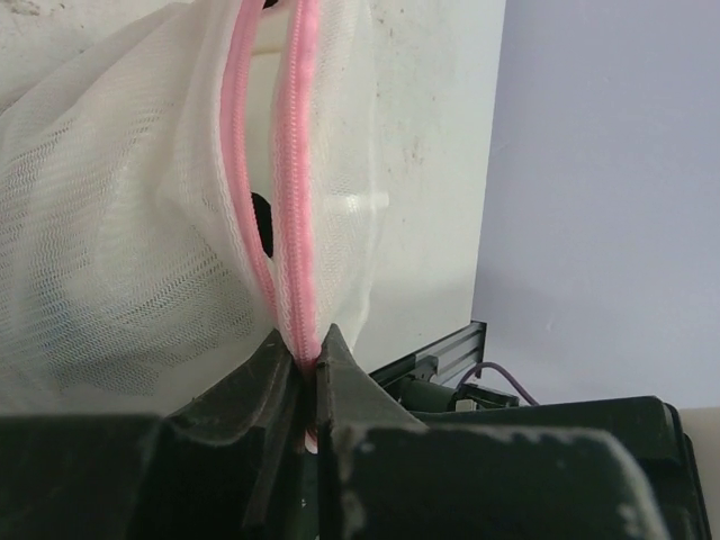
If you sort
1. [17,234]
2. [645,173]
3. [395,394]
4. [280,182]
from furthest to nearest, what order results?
[645,173]
[395,394]
[17,234]
[280,182]

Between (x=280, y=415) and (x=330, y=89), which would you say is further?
(x=330, y=89)

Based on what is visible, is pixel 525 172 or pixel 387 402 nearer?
pixel 387 402

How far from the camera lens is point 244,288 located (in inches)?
5.32

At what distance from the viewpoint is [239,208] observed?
0.411 ft

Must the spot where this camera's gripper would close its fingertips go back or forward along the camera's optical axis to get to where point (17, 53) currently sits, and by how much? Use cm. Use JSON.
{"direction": "forward", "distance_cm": 3.0}

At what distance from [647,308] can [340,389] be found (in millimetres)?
701

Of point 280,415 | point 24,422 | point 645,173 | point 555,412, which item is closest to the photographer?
point 24,422

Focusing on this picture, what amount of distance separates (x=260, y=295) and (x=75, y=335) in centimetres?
6.3

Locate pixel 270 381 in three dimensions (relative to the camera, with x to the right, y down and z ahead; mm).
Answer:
(-17, 22, 93)

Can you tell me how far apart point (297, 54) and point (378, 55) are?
0.319m

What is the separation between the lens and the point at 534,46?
0.722 metres

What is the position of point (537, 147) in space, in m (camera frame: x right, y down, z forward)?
(0.257, -0.178, 0.729)

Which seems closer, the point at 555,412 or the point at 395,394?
the point at 555,412

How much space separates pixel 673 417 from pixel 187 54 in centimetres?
20.4

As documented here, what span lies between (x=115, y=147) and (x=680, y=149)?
0.705 meters

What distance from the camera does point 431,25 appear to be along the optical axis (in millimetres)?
494

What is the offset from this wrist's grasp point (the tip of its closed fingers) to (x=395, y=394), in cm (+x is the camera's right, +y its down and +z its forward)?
(5.1, 11.1, 36.1)

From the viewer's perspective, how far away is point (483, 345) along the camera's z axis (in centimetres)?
79.5

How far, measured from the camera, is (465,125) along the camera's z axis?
2.024 feet

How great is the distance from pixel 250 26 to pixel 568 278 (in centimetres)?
67.9

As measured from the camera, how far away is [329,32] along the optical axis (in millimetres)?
132

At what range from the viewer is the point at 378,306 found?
18.62 inches

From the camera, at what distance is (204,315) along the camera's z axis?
14.3cm

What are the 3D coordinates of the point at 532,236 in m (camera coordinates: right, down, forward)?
(0.254, -0.049, 0.740)

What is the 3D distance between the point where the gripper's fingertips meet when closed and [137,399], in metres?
0.061

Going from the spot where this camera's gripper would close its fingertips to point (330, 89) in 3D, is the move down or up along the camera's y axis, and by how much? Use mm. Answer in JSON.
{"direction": "up", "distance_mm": 69}
